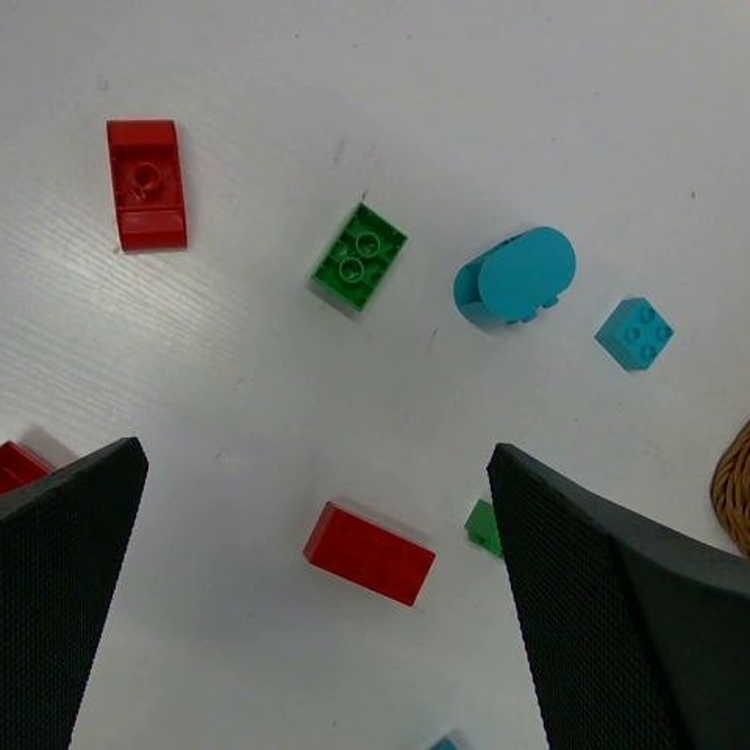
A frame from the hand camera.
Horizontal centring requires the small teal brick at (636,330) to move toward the left.
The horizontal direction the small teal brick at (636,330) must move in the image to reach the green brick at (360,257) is left.
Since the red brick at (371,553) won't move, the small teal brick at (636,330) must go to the left in the image to meet it.
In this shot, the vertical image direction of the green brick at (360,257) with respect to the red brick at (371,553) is up.
